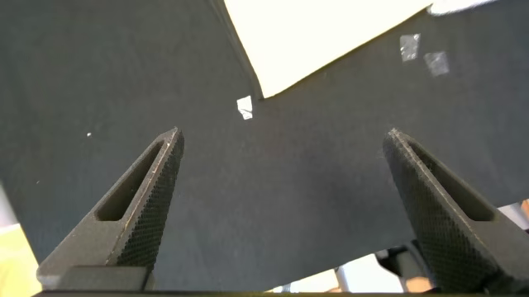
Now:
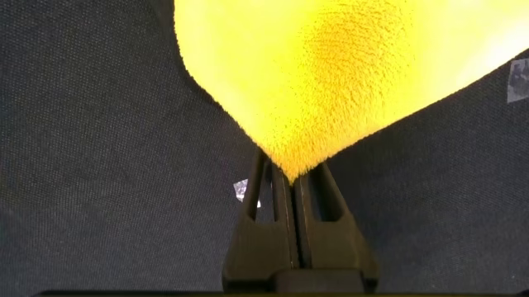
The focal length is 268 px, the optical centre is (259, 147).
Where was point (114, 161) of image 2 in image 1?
[173, 81]
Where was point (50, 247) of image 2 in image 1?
[124, 134]
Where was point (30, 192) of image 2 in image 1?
[124, 97]
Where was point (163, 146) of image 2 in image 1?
[200, 74]
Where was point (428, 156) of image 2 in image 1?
[358, 93]
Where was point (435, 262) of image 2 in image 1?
[374, 179]
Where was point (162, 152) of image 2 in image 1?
[199, 77]
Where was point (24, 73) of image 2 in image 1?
[142, 31]
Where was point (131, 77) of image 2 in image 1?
[192, 36]
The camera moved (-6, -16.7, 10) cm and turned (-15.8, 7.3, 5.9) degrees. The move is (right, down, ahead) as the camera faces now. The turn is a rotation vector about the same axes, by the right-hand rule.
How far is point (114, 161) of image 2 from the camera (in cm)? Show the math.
In image 1: (173, 81)
Lens distortion: small
Corrected for the turn = (173, 81) rotated by (15.8, -7.3, -5.9) degrees = (109, 1)
Disparity in y = 1 - 161 = -160 px
Pixels from centre = 1 - 147 = -146 px
Depth = (focal length · move down - pixels from centre · move ahead) / disparity = (268 · (-16.7) - (-146) · 10) / (-160) = (-4475.6 - (-1460)) / (-160) = -3015.6 / (-160) = 18.8 cm
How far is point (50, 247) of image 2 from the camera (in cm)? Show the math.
In image 1: (124, 134)
Lens distortion: small
Corrected for the turn = (124, 134) rotated by (15.8, -7.3, -5.9) degrees = (65, 71)
Disparity in y = 71 - 247 = -176 px
Pixels from centre = 71 - 147 = -76 px
Depth = (focal length · move down - pixels from centre · move ahead) / disparity = (268 · (-16.7) - (-76) · 10) / (-176) = (-4475.6 - (-760)) / (-176) = -3715.6 / (-176) = 21.1 cm
